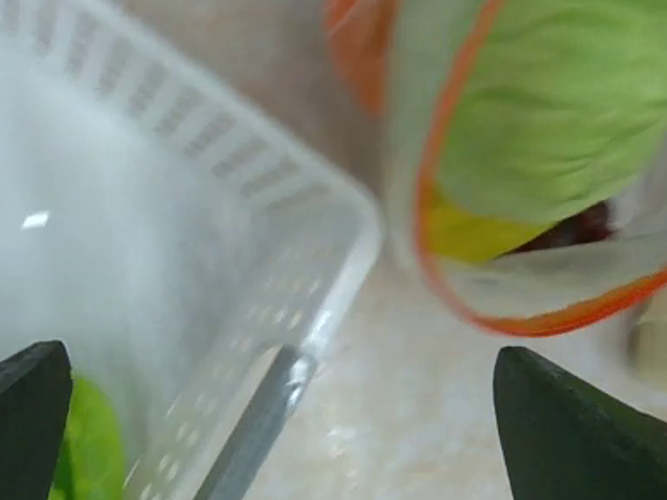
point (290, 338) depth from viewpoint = 277 mm
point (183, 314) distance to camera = 336 mm
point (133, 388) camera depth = 324 mm
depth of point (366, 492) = 366 mm
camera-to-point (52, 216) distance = 316 mm
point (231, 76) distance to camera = 353 mm
